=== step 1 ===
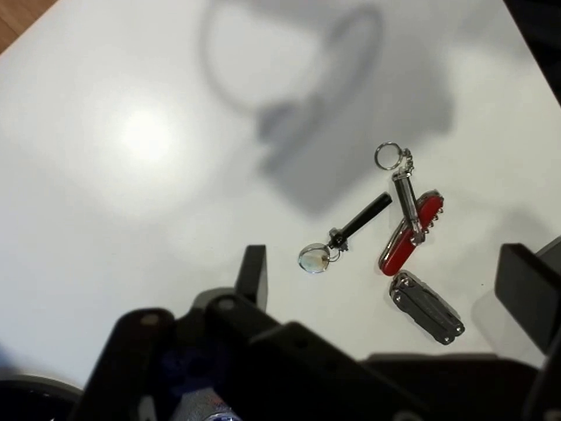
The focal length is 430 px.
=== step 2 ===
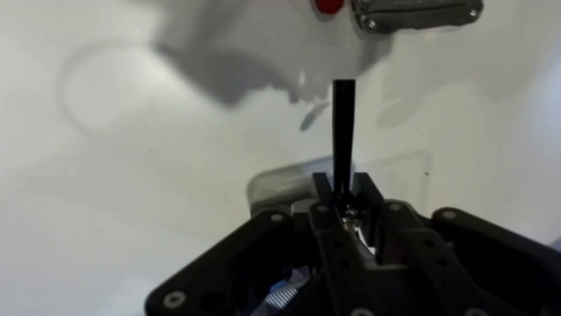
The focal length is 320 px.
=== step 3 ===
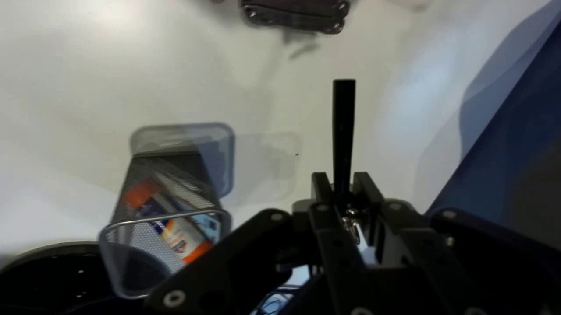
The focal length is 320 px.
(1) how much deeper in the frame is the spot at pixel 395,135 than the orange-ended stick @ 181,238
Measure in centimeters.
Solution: 16.8 centimeters.
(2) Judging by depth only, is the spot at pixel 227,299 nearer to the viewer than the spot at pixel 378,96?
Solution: Yes.
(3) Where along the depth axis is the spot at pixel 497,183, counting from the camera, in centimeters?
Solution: 43.9 centimeters.
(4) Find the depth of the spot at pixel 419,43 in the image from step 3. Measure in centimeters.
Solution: 36.4 centimeters.
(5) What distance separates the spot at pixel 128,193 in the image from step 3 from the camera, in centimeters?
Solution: 27.6 centimeters.
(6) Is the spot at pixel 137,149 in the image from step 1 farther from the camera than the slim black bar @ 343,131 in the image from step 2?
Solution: Yes.
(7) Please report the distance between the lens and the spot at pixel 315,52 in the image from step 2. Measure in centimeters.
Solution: 24.8 centimeters.
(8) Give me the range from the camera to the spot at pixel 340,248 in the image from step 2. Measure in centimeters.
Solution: 9.5 centimeters.
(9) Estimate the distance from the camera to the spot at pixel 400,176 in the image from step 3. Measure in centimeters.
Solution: 49.0 centimeters.
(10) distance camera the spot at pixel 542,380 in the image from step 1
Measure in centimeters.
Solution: 7.5 centimeters.
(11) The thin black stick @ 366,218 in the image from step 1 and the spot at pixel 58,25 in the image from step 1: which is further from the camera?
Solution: The thin black stick @ 366,218 in the image from step 1.
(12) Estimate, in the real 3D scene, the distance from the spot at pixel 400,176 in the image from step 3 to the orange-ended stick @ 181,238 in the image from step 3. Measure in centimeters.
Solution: 34.7 centimeters.
